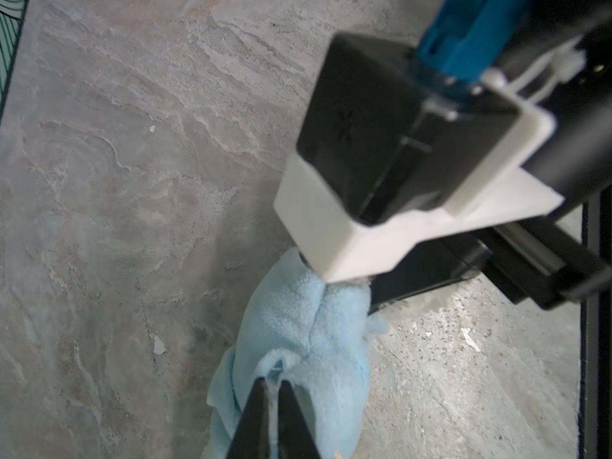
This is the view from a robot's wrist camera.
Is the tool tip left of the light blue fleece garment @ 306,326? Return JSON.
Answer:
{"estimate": true}
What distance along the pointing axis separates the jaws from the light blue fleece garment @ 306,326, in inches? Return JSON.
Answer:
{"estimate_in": 1.5}
